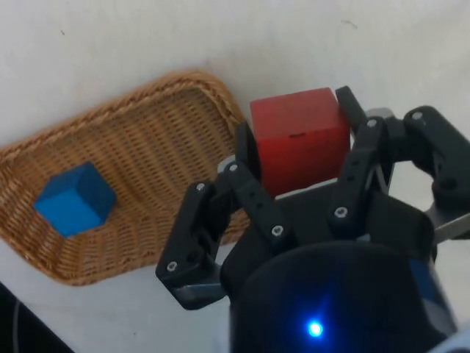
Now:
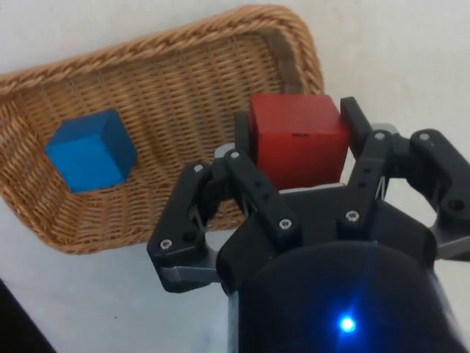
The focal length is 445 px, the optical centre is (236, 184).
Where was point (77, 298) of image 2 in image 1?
[97, 321]
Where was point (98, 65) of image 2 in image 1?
[61, 134]
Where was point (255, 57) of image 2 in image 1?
[196, 104]
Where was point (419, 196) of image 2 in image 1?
hidden
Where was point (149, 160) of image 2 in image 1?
[128, 199]
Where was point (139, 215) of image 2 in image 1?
[128, 247]
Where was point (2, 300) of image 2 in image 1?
[35, 329]
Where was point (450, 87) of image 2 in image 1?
[375, 102]
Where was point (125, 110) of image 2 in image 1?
[99, 161]
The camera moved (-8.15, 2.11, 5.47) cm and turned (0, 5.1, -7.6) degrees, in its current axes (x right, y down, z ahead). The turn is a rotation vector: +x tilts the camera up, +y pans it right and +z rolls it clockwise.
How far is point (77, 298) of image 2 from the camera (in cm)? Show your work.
Same point in image 1: (97, 321)
Lens distortion: small
Corrected for the turn = (97, 321) rotated by (0, -5.1, 7.6) degrees = (34, 303)
Parallax in x = 34 − 77 = -43 px
Pixels from centre = 34 − 236 = -202 px
Depth = (focal length × move right − pixels from centre × move ahead) / parallax = (445 × (-8.15) − (-202) × 5.47) / (-43) = (-3626.75 − (-1104.94)) / (-43) = -2521.81 / (-43) = 58.6 cm
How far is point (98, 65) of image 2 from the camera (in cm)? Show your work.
Same point in image 1: (61, 134)
Lens distortion: small
Corrected for the turn = (61, 134) rotated by (0, -5.1, 7.6) degrees = (22, 106)
Parallax in x = 22 − 98 = -76 px
Pixels from centre = 22 − 236 = -214 px
Depth = (focal length × move right − pixels from centre × move ahead) / parallax = (445 × (-8.15) − (-214) × 5.47) / (-76) = (-3626.75 − (-1170.58)) / (-76) = -2456.17 / (-76) = 32.3 cm
